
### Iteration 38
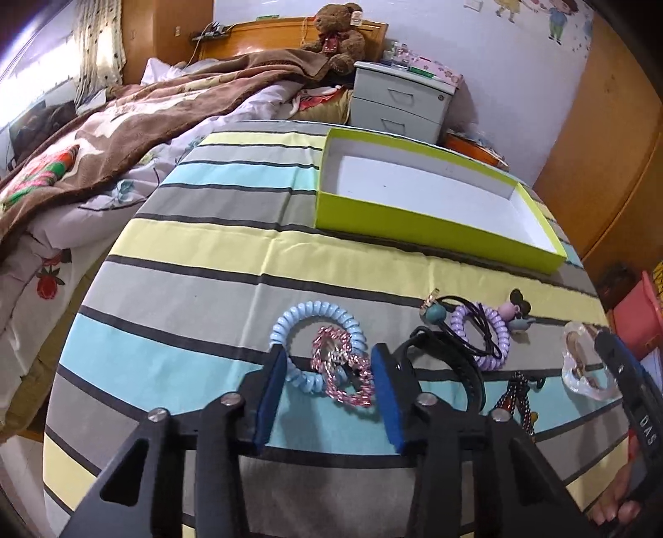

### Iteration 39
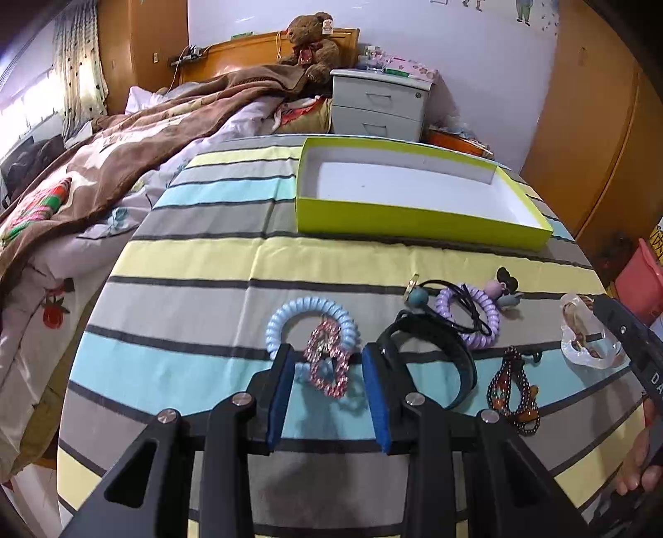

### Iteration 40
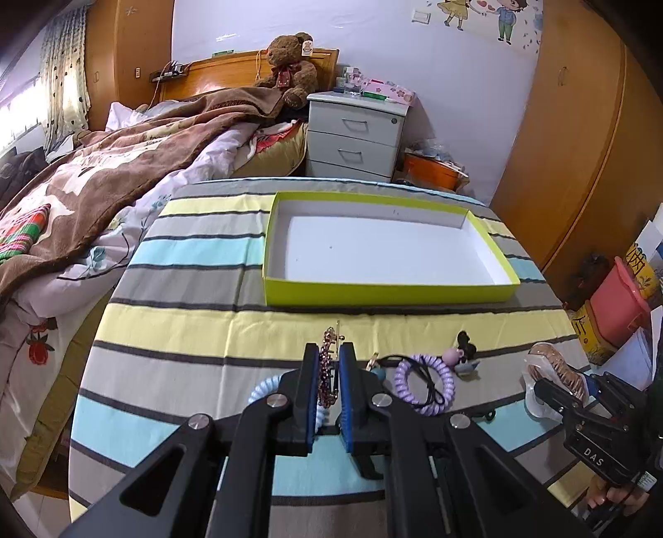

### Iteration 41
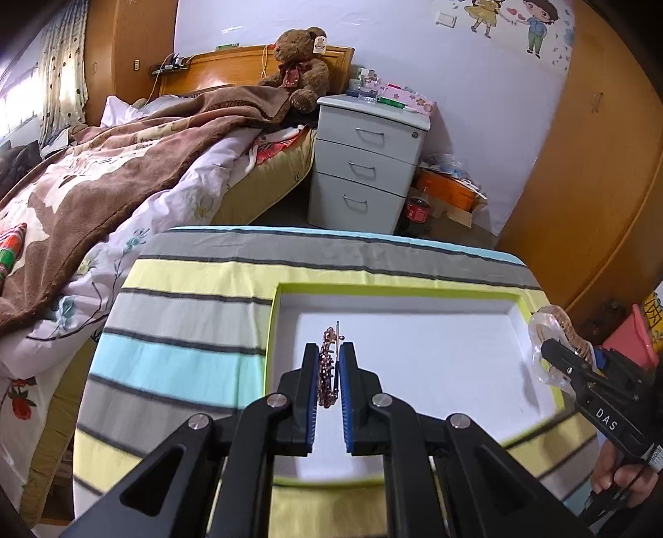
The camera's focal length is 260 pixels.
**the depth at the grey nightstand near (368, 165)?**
852 millimetres

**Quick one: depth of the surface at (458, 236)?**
1108 millimetres

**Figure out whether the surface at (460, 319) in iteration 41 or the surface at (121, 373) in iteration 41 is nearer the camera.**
The surface at (121, 373) in iteration 41

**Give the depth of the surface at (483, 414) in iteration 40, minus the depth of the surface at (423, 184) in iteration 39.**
-113 millimetres

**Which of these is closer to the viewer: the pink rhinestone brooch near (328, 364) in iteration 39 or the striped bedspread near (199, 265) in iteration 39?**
The pink rhinestone brooch

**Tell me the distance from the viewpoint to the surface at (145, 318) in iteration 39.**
150 millimetres

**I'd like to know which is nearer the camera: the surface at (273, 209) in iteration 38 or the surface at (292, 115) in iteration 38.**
The surface at (273, 209) in iteration 38

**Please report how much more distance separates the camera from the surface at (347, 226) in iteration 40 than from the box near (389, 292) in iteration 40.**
93 millimetres

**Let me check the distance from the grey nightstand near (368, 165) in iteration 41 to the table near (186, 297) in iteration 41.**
827 millimetres

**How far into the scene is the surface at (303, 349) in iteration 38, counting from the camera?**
139 millimetres

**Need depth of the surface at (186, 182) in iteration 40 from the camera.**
488 millimetres

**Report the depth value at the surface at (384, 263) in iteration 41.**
287 millimetres

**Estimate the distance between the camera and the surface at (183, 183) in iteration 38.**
220 millimetres

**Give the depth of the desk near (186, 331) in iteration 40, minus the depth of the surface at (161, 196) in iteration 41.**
-222 millimetres

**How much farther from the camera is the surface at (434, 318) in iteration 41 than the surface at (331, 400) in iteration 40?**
119 millimetres

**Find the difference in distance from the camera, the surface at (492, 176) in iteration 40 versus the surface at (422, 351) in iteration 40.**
950 millimetres

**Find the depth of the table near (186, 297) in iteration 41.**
218 millimetres

